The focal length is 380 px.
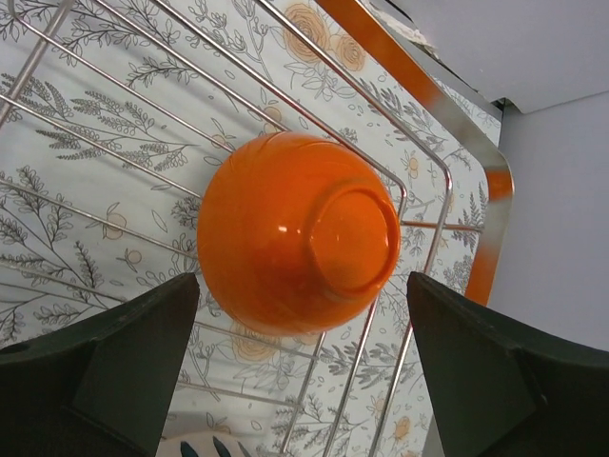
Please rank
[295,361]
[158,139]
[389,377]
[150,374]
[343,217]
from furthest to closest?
[389,377] → [295,361] → [158,139] → [343,217] → [150,374]

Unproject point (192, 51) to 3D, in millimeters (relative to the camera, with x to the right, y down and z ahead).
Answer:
(-64, -103, 212)

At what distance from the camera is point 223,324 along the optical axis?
226 millimetres

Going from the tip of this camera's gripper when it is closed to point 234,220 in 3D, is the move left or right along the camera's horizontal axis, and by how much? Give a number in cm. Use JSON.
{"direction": "left", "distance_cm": 3.0}

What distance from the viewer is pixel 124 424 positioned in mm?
90

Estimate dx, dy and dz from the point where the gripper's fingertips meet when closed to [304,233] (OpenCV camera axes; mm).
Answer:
(1, -19, 10)

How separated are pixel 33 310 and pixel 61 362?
135 mm

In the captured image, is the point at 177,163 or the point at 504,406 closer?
the point at 504,406

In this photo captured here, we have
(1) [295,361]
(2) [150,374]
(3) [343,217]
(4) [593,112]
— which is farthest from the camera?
(4) [593,112]

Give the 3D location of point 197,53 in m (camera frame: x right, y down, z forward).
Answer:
(-0.062, -0.103, 0.213)

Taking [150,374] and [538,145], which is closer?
[150,374]

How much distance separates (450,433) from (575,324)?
1.033ft

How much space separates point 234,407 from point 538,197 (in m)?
0.360

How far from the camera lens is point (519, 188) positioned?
0.407 meters

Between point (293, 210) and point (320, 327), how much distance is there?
0.062m

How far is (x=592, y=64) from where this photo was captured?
332mm

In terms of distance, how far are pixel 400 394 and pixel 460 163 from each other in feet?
0.719

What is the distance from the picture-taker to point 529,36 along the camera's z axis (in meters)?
0.315

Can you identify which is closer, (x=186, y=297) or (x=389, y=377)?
(x=186, y=297)

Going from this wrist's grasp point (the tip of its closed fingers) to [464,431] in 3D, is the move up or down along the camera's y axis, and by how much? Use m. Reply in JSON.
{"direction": "down", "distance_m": 0.032}

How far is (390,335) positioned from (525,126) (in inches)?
11.62

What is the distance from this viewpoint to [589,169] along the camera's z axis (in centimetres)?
35.9

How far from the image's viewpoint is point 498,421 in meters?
0.078

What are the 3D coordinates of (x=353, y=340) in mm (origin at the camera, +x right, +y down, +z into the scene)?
(37, 82, 286)

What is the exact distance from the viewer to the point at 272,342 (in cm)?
24.6

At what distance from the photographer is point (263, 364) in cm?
24.2

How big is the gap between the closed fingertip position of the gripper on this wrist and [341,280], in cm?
2.8
